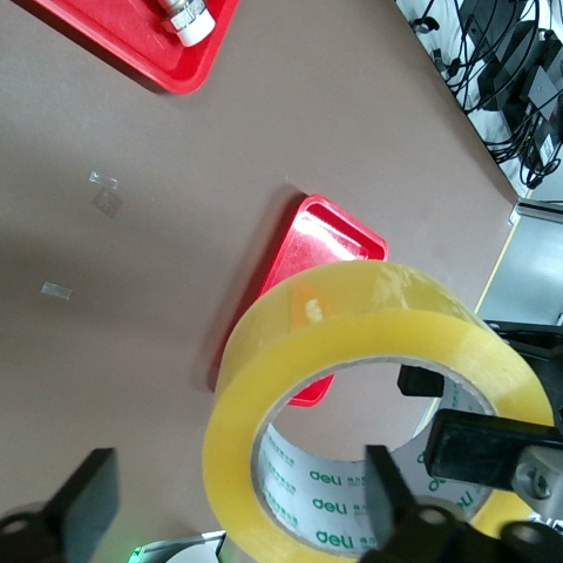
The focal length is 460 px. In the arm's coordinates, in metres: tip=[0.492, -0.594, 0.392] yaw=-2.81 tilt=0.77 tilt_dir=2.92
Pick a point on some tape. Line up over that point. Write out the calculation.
Tape: pixel (289, 504)
Spot straight below the gripper: (209, 425)
Offset right in the picture ≈ 0.029 m
Offset up in the picture ≈ -0.059 m
Picture right, in the arm's axes = (cos(yaw), sin(yaw)) = (cos(-2.81), sin(-2.81)) = (-0.946, -0.326)
Picture up, in the arm's axes = (-sin(yaw), cos(yaw)) = (0.326, -0.946)
Move = offset right · picture right + offset up · picture up = 0.029 · (-0.946, -0.326) + (-0.059) · (0.326, -0.946) = (-0.047, 0.046) m
Target = tip + move = (0.492, -0.594) + (-0.047, 0.046) = (0.445, -0.548) m
Distance to move = √((-0.047)² + 0.046²) = 0.066 m
Lined up already (within 0.02 m)? 0.066 ≥ 0.02, so no
